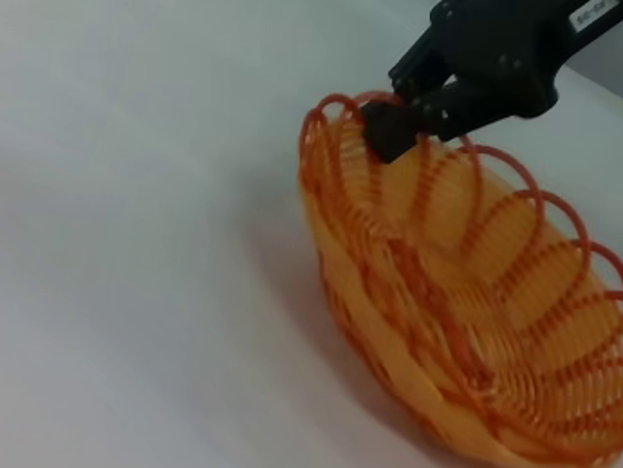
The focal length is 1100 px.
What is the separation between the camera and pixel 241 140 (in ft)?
1.61

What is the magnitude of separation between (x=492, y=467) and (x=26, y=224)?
0.589 ft

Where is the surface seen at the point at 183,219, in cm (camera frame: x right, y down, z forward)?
(-4.9, -0.6, 42.1)

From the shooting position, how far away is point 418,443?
37.4 cm

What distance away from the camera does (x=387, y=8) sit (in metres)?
0.71

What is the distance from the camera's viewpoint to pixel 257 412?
1.160 ft

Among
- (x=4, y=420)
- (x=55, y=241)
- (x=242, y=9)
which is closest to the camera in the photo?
(x=4, y=420)

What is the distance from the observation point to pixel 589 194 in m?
0.61

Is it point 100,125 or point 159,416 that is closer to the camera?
point 159,416

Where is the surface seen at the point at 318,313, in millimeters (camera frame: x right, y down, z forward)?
(3, 29, 409)

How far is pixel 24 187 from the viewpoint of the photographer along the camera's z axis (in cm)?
39.6

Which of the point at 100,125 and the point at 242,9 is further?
the point at 242,9

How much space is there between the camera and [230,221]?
1.423 feet

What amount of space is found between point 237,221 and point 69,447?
0.477 ft

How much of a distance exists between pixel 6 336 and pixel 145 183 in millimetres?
113

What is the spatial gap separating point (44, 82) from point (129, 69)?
0.169ft

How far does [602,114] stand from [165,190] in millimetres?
387

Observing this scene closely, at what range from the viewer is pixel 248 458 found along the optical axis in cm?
33.6

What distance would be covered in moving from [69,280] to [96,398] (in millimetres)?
52

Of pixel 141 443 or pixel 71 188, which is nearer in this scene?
pixel 141 443

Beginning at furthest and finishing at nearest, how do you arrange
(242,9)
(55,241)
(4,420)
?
(242,9) > (55,241) > (4,420)

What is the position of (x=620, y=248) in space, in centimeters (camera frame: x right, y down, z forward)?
(15.8, 0.7, 56.7)

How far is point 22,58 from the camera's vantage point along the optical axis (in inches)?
18.43
